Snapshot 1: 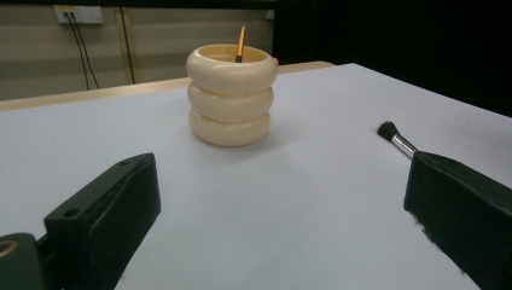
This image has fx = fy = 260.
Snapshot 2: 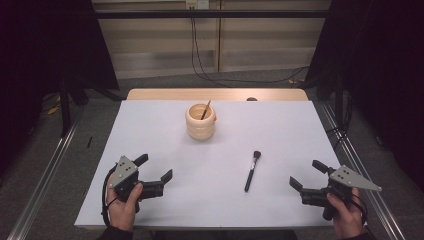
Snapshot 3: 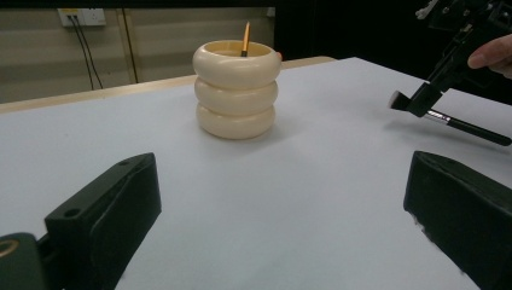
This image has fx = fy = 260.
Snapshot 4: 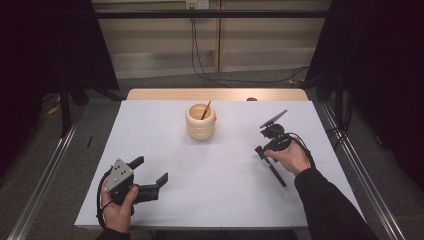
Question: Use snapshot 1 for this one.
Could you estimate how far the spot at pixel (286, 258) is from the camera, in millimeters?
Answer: 195mm.

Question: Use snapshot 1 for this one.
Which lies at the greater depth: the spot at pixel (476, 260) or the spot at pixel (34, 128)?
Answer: The spot at pixel (34, 128).

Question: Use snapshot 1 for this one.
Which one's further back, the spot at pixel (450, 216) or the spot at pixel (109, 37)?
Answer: The spot at pixel (109, 37).

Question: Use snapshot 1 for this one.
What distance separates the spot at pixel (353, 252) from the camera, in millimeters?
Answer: 206mm.

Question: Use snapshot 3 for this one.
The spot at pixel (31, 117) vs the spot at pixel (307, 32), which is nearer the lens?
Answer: The spot at pixel (31, 117).

